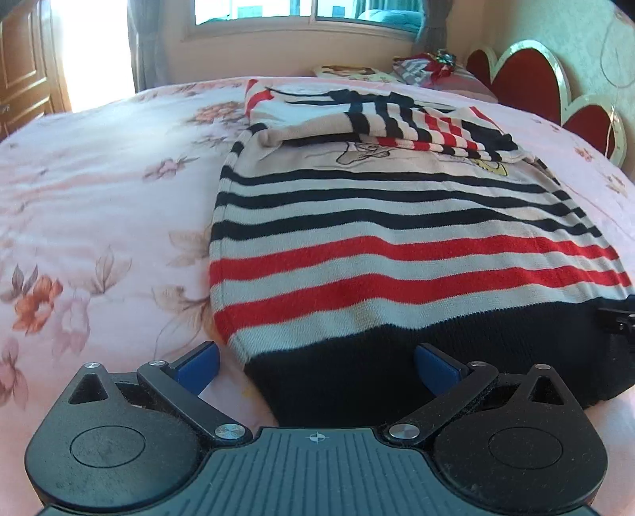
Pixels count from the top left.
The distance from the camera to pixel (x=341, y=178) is 250 mm.
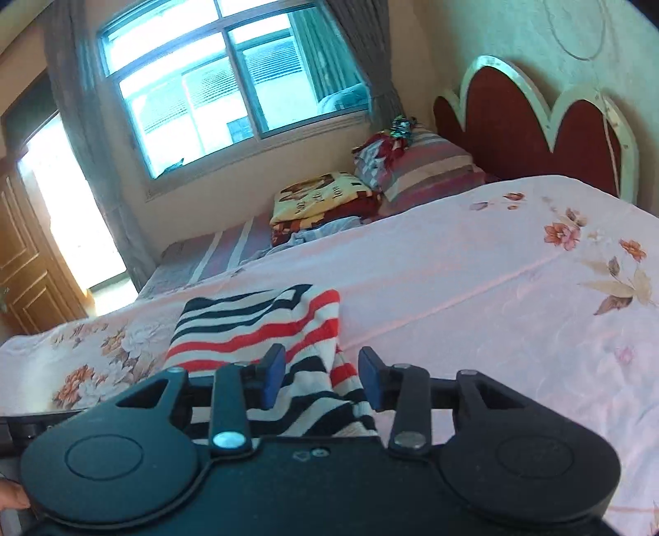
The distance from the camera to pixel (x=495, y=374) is 232 mm.
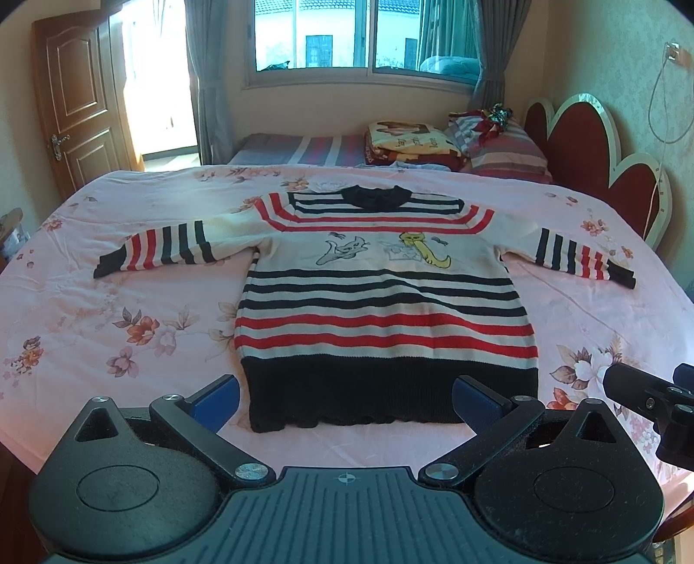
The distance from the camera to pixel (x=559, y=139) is 1470 mm.
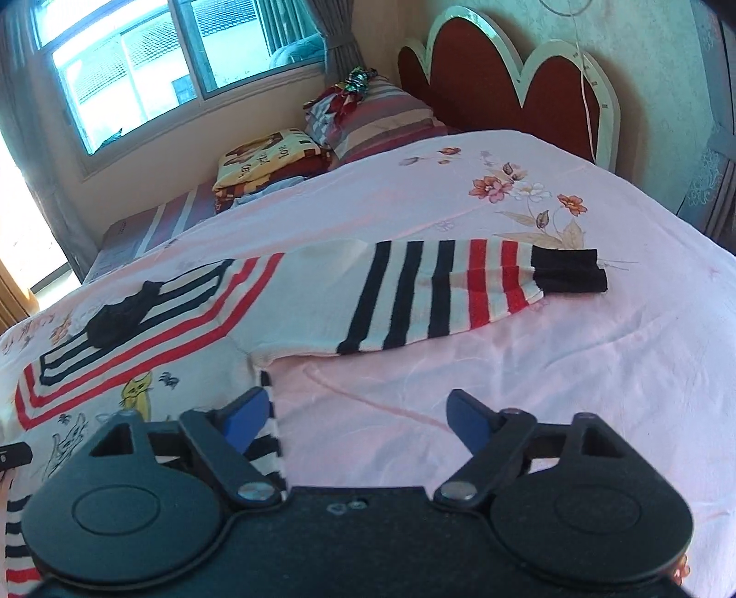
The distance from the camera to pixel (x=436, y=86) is 1391 mm.
